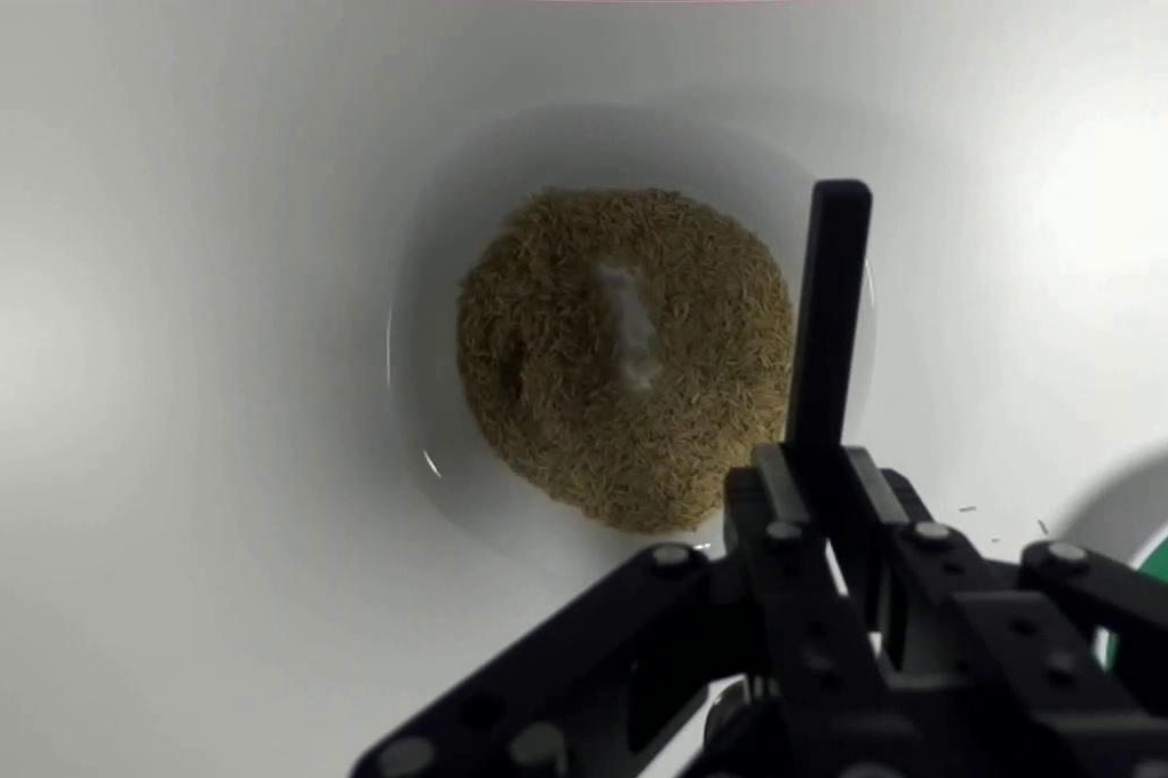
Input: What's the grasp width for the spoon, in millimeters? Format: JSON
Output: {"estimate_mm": 11}
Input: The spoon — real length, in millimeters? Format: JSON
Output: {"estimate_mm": 55}
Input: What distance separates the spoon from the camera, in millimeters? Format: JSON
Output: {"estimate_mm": 160}
